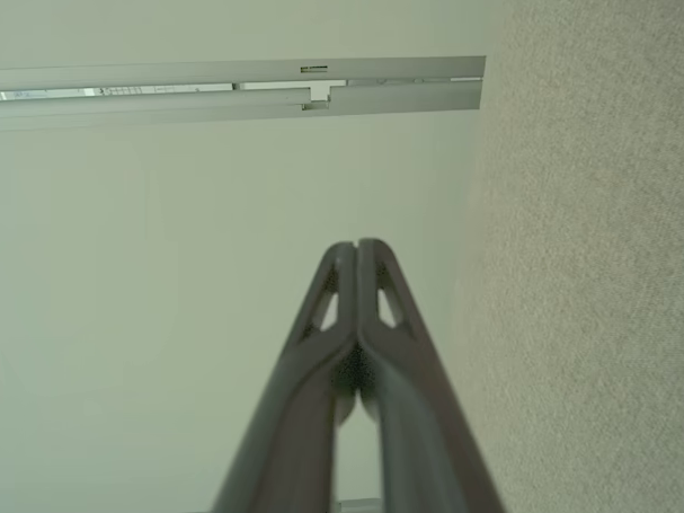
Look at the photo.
### How far away from the viewer does point (162, 500) sit? Tell me briefly.
Close to 115.4 cm.

### Which sits further from the lens, point (517, 241) or point (584, 11)? Tell me briefly.
Point (517, 241), it's more distant.

### Of point (426, 165) and point (592, 399), which one is farther from the camera? Tell me briefly.
Point (426, 165), by depth.

### Report the depth value at point (589, 211). Tell me briefly.
I'd say 23.8 cm.

